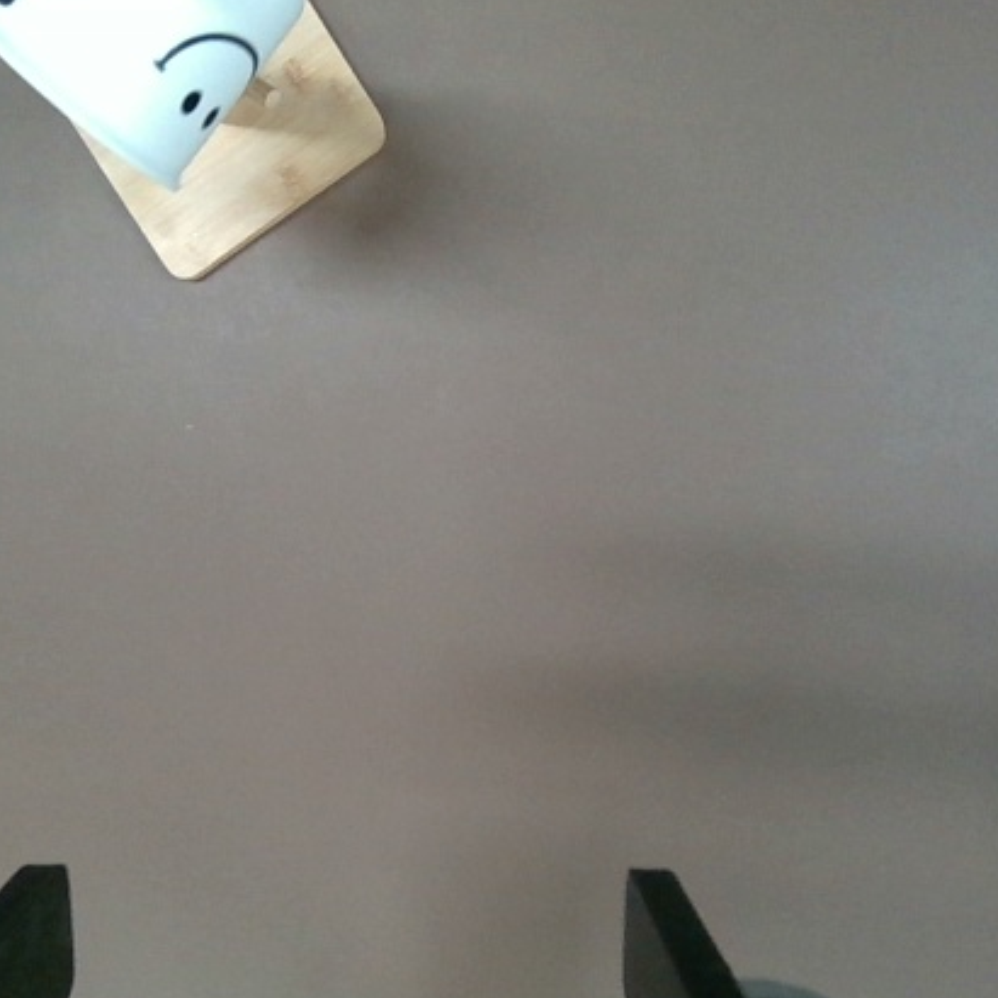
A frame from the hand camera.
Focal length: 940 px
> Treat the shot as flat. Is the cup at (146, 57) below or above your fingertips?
above
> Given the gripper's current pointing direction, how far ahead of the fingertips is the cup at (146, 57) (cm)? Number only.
17.4
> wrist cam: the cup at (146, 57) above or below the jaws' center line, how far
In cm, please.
up 22.1
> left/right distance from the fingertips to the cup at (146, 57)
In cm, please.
left 7.9
